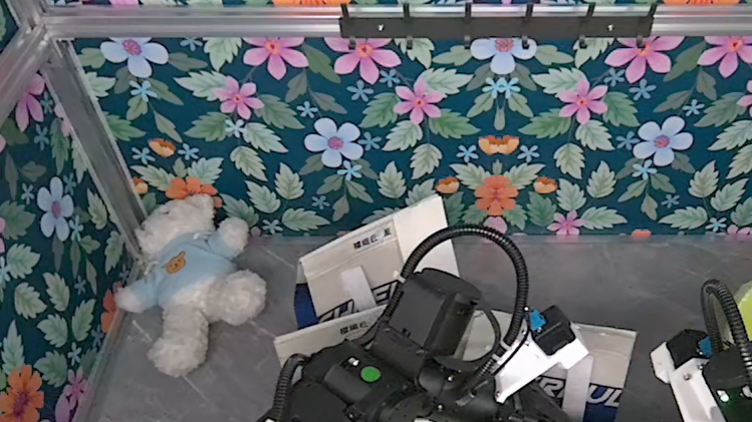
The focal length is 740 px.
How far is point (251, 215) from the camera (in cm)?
122.4
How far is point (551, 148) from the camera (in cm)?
112.8
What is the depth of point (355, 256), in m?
0.871
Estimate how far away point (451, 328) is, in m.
0.615
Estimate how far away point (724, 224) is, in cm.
124.8
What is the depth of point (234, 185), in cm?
118.0
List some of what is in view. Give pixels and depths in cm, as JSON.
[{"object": "white teddy bear blue shirt", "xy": [192, 275], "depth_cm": 107.8}]
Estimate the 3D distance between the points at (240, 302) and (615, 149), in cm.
60.3
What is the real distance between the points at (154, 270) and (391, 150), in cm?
39.9
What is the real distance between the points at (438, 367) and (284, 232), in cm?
69.4
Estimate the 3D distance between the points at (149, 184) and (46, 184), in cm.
18.4
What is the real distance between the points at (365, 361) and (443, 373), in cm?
8.8
